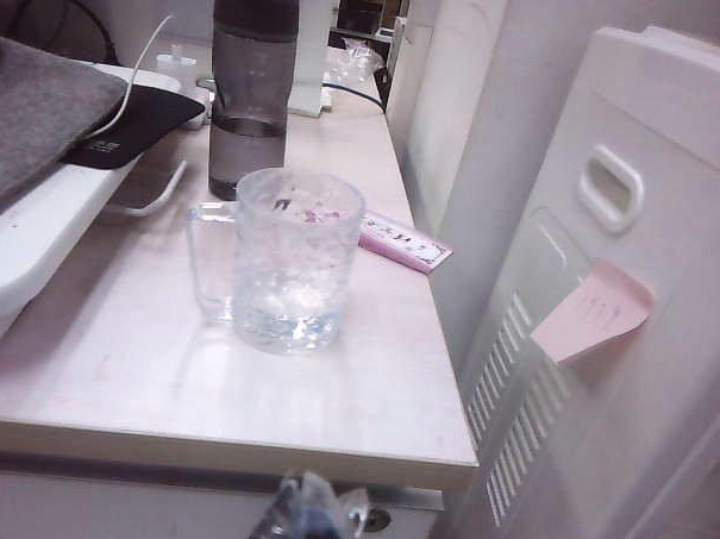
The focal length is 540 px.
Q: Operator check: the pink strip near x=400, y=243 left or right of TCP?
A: Right.
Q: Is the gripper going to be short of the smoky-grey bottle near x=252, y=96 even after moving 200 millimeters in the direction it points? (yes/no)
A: Yes.
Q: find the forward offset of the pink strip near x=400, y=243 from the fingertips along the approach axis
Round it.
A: Approx. 38 centimeters.
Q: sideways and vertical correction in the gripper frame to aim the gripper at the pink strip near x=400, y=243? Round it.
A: Right by 5 centimeters and down by 12 centimeters.
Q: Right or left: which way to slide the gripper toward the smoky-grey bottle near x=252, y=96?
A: Left.
